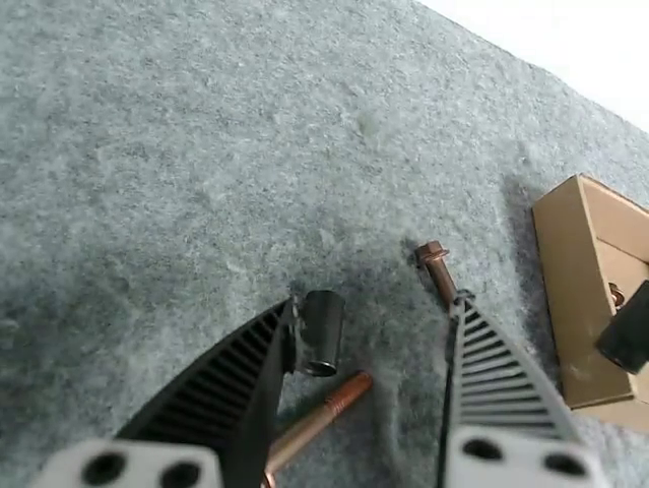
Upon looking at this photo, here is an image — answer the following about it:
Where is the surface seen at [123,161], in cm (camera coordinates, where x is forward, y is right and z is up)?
(19.7, -8.6, 3.5)

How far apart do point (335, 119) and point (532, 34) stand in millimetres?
287

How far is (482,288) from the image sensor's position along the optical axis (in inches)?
10.71

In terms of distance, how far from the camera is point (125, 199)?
18.9 cm

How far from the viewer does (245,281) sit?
19.9cm

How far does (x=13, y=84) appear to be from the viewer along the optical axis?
18.9cm

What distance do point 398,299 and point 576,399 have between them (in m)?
0.118

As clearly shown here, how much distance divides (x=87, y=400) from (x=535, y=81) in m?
0.470

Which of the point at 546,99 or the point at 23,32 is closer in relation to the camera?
the point at 23,32

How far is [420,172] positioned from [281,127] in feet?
0.322

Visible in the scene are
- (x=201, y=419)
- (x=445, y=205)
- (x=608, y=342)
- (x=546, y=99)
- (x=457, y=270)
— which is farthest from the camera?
(x=546, y=99)

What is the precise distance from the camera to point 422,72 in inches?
14.04

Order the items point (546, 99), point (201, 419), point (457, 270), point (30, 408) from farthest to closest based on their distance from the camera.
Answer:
point (546, 99), point (457, 270), point (30, 408), point (201, 419)

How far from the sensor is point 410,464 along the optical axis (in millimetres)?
196

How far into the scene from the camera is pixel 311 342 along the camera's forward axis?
0.619 feet

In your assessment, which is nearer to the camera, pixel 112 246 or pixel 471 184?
pixel 112 246

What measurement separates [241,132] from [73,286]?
4.46 inches

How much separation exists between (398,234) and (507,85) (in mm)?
248

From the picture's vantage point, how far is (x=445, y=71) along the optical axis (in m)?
0.376

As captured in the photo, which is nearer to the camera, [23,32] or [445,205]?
[23,32]

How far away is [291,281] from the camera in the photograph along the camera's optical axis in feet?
0.689

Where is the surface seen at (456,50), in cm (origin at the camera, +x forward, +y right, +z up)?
(40.4, 11.6, 17.0)

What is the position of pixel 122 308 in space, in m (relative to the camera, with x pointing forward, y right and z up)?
(0.168, -0.074, -0.024)
